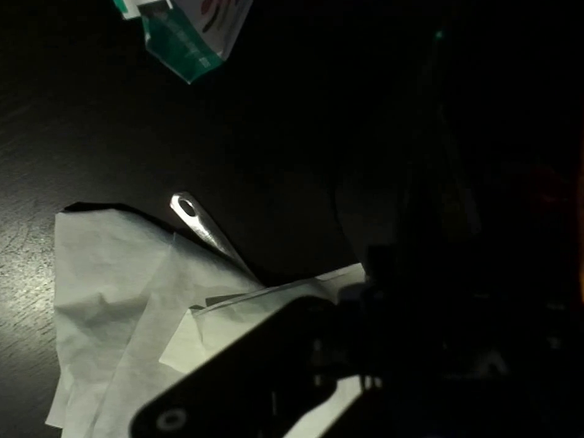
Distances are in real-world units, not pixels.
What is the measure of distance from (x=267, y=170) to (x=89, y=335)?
200mm

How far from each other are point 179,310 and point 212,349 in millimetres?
44

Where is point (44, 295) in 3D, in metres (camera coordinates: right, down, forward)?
(-0.207, 0.064, 0.396)

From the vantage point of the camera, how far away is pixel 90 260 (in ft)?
1.266

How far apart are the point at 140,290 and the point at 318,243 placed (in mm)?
159

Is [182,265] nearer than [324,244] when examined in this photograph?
Yes

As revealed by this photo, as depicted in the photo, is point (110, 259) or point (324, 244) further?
point (324, 244)

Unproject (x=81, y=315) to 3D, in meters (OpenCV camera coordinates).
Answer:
(-0.173, 0.079, 0.387)

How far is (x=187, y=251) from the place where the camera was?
1.288ft

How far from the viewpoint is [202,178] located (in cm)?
39.7

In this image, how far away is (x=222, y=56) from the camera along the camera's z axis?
0.369 meters

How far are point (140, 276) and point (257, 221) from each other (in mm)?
108

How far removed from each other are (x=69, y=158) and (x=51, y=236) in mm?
67

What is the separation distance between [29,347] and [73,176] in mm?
152

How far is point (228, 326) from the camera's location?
15.10 inches

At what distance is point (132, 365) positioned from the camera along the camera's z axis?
0.389m

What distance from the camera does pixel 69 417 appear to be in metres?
0.395

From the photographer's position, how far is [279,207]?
410 mm

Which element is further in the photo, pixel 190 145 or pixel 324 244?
pixel 324 244

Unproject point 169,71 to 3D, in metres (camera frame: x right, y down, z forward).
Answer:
(-0.100, -0.121, 0.380)

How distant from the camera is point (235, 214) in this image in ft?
1.332
